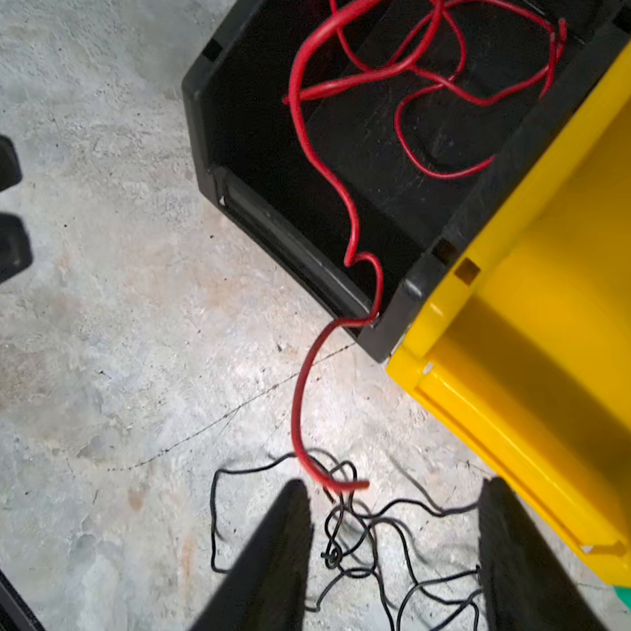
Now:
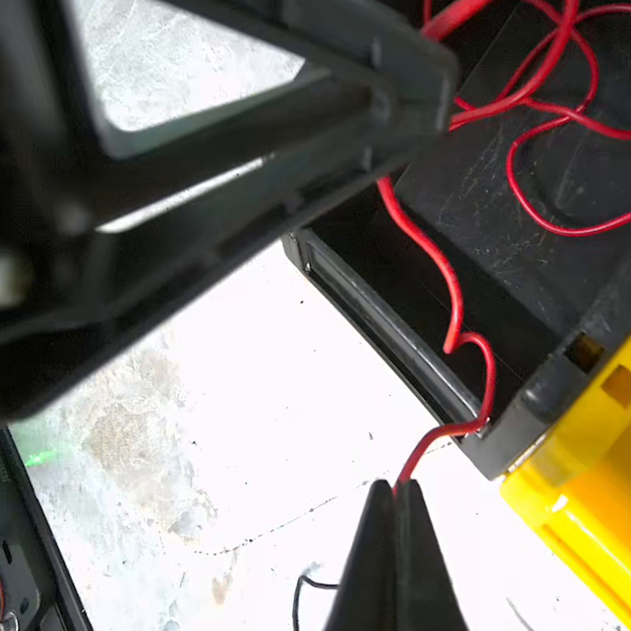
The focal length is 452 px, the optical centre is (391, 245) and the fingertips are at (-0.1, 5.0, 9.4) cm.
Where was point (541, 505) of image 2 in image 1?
[415, 371]
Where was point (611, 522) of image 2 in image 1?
[461, 376]
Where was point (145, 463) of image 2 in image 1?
[46, 398]
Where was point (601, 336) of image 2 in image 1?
[455, 239]
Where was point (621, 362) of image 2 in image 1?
[467, 256]
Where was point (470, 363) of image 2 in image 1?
[364, 275]
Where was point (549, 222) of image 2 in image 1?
[427, 168]
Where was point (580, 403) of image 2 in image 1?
[441, 285]
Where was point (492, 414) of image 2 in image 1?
[381, 309]
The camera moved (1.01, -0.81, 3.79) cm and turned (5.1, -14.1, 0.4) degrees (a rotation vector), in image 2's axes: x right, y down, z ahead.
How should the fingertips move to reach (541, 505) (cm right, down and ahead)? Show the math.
In image 1: (415, 371)
Lens distortion: small
Corrected for the turn = (415, 371) rotated by (-5.1, 14.1, -0.4) degrees = (534, 422)
Shift in y = 422 − 505 = -83 px
Pixels from centre = 422 − 245 = 177 px
Depth = (focal length × move down − pixels from centre × move ahead) ÷ shift = (452 × (-0.81) − 177 × 3.79) ÷ (-83) = (-366.12 − 670.83) ÷ (-83) = -1036.95 ÷ (-83) = 12.5 cm
Right of the camera ≈ 4.1 cm
Down from the camera ≈ 6.8 cm
From the fingertips = (right, down, depth) − fingertips = (4.1, 6.8, 12.5) − (-0.1, 5.0, 9.4) = (4.2, 1.8, 3.1) cm
Between the fingers? no
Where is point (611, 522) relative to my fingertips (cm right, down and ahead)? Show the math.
In image 1: (461, 376)
Lens distortion: small
Corrected for the turn = (461, 376) rotated by (-5.1, 14.1, -0.4) degrees = (588, 432)
Shift in y = 432 − 522 = -90 px
Pixels from centre = 432 − 245 = 187 px
Depth = (focal length × move down − pixels from centre × move ahead) ÷ shift = (452 × (-0.81) − 187 × 3.79) ÷ (-90) = (-366.12 − 708.73) ÷ (-90) = -1074.85 ÷ (-90) = 11.9 cm
Right of the camera ≈ 5.8 cm
Down from the camera ≈ 6.8 cm
From the fingertips = (right, down, depth) − fingertips = (5.8, 6.8, 11.9) − (-0.1, 5.0, 9.4) = (5.9, 1.8, 2.5) cm
Between the fingers? no
